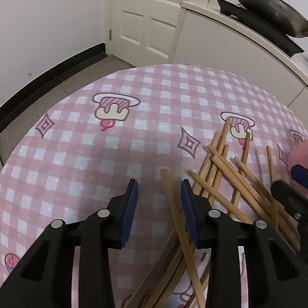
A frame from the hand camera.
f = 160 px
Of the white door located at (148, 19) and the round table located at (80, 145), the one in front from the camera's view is the round table.
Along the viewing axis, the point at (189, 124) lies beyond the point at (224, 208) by 3.5 cm.
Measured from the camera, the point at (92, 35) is 107.2 cm away.
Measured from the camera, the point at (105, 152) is 13.8 cm away.
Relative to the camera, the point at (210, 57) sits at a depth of 36.4 cm.
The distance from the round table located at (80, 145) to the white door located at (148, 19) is 115.5 cm.
